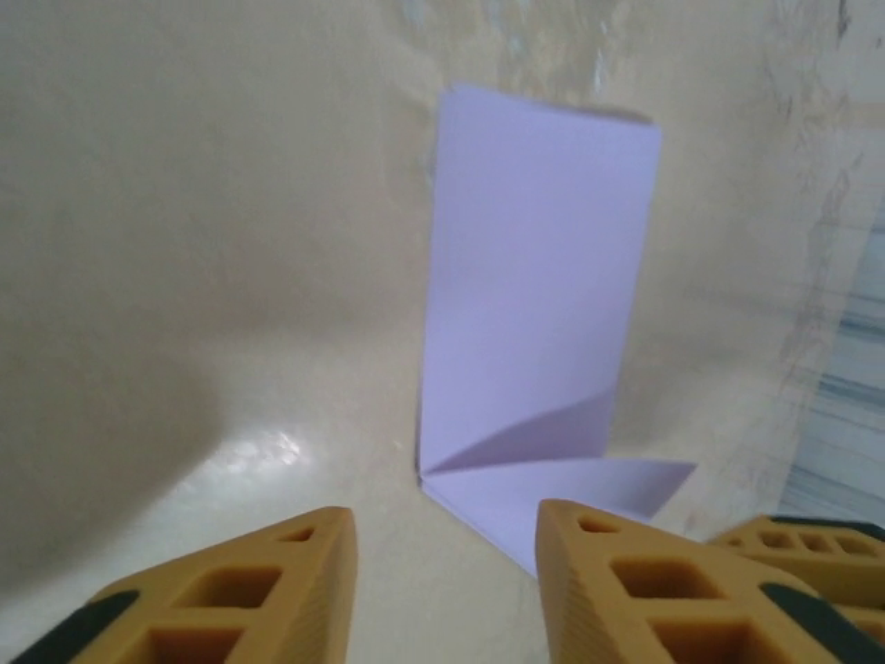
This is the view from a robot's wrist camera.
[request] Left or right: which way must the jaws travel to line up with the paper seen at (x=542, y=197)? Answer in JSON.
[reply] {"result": "right"}
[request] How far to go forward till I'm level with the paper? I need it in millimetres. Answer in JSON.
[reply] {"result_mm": 80}
